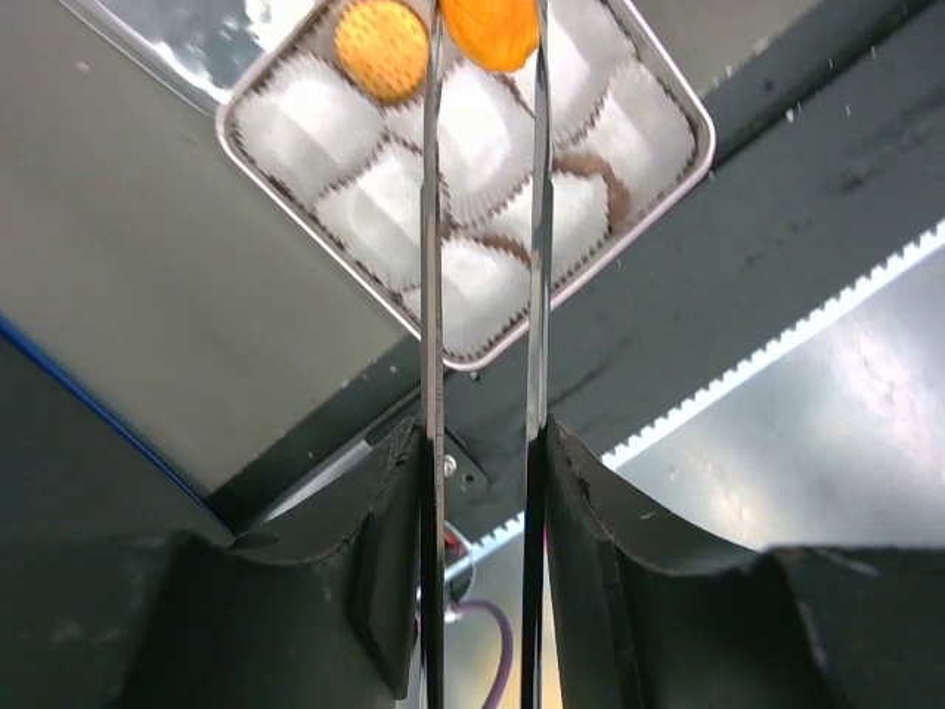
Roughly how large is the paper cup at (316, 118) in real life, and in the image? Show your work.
True span: about 6.2 cm
Opposite edges: (263, 172), (349, 86)
Span in the image = sqrt((349 - 263)^2 + (172 - 86)^2) = 122 px
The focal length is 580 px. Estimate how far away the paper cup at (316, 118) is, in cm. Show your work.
Distance from the camera = focal length * true span / span in the image = 580 * 6.2 / 122 = 29.5 cm
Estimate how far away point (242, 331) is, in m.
0.36
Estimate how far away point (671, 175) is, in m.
0.31
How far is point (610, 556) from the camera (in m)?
0.07
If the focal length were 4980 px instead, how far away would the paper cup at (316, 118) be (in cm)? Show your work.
Distance from the camera = focal length * true span / span in the image = 4980 * 6.2 / 122 = 253.1 cm
